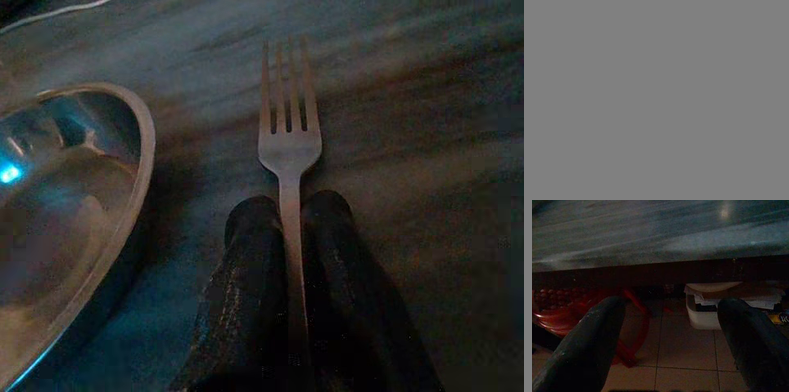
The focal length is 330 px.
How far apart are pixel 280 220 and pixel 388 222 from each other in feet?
0.10

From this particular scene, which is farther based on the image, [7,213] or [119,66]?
[119,66]

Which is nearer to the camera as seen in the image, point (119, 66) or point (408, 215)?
point (408, 215)

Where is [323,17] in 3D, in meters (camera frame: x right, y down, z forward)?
(0.032, -0.090, 0.170)

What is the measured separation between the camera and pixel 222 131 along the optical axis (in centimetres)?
13.9

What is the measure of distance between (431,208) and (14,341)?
14.6 cm

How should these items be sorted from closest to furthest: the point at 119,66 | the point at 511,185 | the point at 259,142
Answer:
the point at 511,185 < the point at 259,142 < the point at 119,66

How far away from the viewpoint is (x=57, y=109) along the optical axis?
157 millimetres

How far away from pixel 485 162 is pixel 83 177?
0.16 m

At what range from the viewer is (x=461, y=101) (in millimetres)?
115

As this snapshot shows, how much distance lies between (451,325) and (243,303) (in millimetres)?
50

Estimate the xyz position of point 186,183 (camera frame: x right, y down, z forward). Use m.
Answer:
(-0.030, -0.003, 0.130)

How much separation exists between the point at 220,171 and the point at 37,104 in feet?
0.34

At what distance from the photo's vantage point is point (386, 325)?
0.200 feet

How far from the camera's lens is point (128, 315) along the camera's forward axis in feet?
0.32

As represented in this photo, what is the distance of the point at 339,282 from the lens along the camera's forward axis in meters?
0.07

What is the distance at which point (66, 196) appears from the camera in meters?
0.15

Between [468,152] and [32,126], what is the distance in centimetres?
18.7

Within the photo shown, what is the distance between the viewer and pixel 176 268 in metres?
0.10

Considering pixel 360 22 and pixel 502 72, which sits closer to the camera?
pixel 502 72

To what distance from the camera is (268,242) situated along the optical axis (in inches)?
3.06

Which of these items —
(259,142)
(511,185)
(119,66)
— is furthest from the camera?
(119,66)

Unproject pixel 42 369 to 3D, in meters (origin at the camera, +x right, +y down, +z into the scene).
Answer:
(-0.054, 0.044, 0.082)
